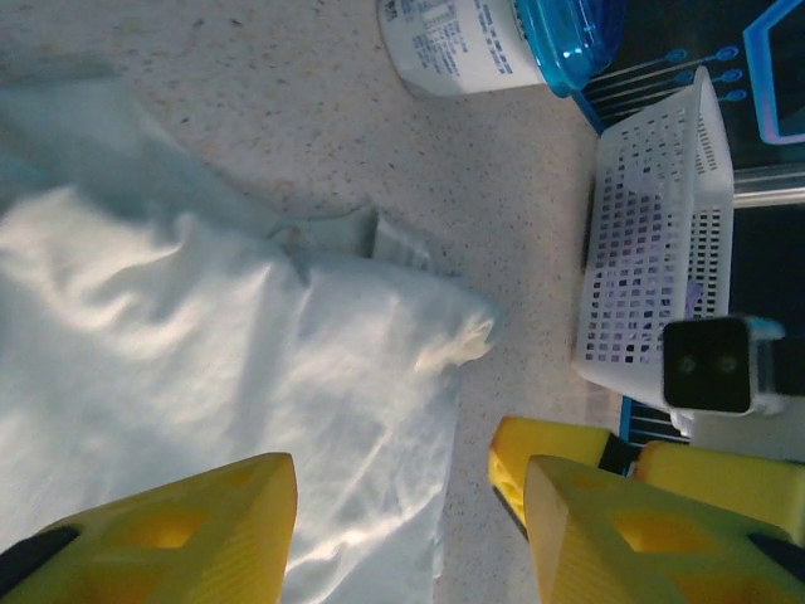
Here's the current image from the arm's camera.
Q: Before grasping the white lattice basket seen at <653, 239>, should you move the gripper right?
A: Yes
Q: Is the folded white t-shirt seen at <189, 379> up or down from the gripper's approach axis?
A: Down
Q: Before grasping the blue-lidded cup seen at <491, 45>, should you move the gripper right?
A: Yes
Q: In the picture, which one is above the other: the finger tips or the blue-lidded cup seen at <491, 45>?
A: The blue-lidded cup seen at <491, 45>
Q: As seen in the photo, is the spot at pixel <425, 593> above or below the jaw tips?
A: Below
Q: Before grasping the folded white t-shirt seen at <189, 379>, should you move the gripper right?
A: No
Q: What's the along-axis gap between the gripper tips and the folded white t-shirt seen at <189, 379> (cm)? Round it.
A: 7 centimetres
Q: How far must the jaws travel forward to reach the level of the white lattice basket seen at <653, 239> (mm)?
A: 366 millimetres
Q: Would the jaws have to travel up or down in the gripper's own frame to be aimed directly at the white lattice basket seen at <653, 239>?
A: Down
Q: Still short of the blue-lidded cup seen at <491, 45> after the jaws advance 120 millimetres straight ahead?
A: Yes
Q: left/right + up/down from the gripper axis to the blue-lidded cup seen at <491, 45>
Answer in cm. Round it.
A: Right 4 centimetres / up 8 centimetres
